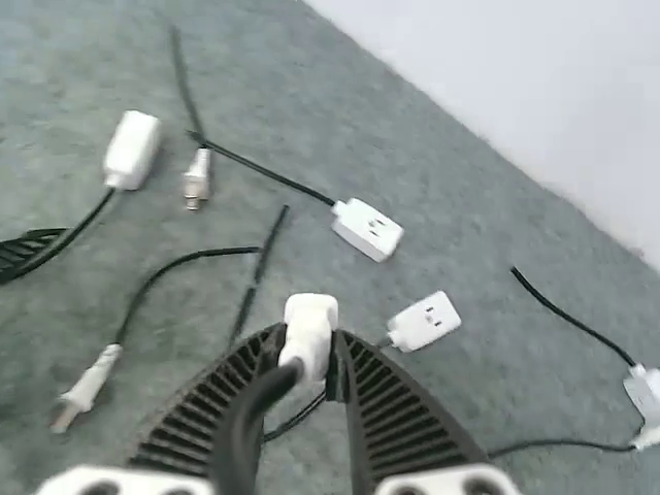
[request] Can you estimate how wide the white plug at (361, 224) actually is? I need it in cm. Number only.
[reply] 3.3
[request] I need the length of the white plug at (361, 224). I need it in cm. Number only.
[reply] 5.8
[request] Need depth of the white plug at (361, 224) from the camera. I need it in cm. Number only.
[reply] 36.1
